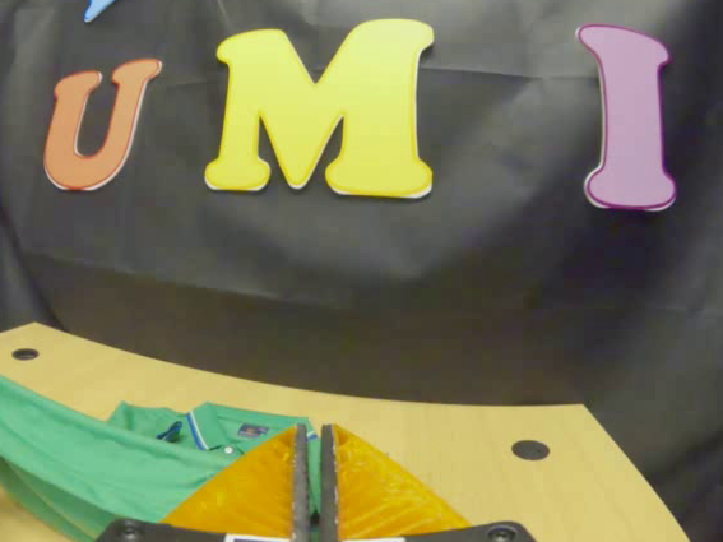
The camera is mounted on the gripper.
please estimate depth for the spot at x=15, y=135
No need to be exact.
About 63 cm from the camera.
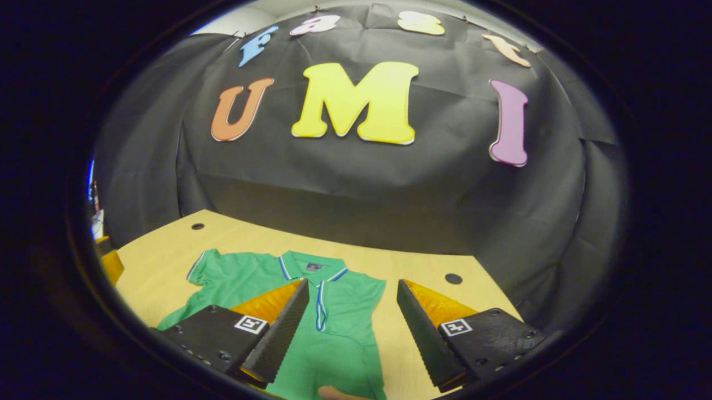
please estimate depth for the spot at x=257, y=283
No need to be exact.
About 30 cm from the camera.
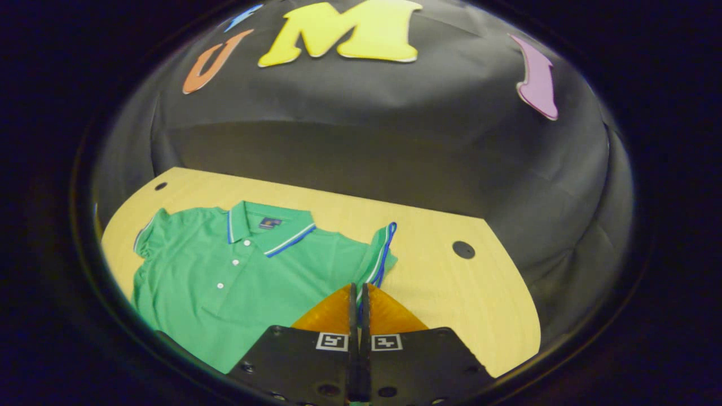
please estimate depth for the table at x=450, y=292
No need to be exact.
About 22 cm from the camera.
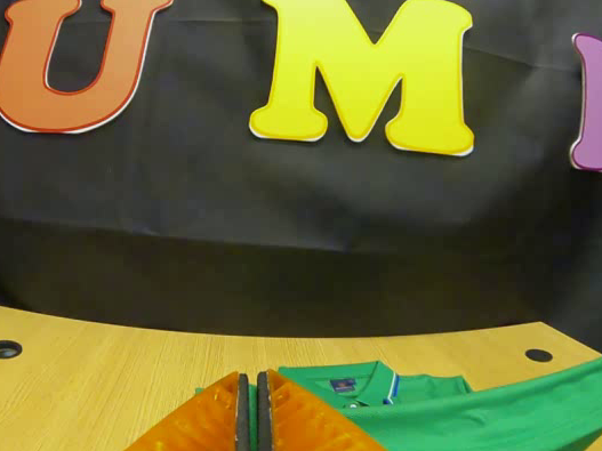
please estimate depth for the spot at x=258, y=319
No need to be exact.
About 55 cm from the camera.
